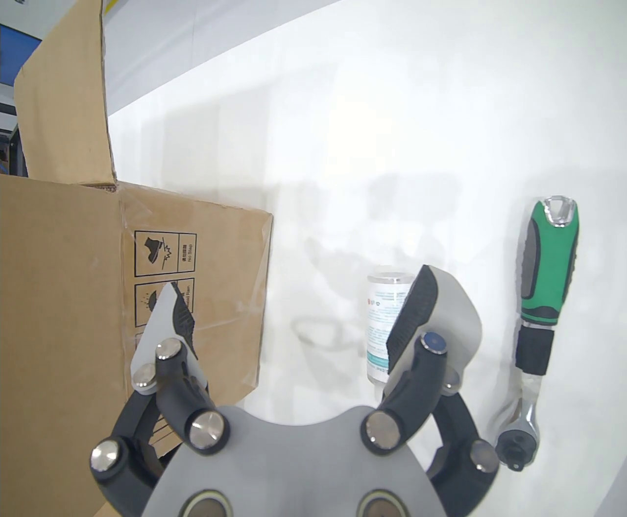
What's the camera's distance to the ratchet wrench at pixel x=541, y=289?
About 15.0 centimetres
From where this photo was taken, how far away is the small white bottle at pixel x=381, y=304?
About 19.2 centimetres
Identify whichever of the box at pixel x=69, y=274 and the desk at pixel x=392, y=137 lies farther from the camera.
The desk
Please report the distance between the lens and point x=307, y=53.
About 24.2 centimetres
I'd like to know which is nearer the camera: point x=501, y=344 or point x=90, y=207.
Point x=90, y=207
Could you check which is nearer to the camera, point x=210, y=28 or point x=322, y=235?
Point x=322, y=235
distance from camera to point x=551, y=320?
About 15.0 centimetres
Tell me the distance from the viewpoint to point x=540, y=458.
About 17.0 centimetres
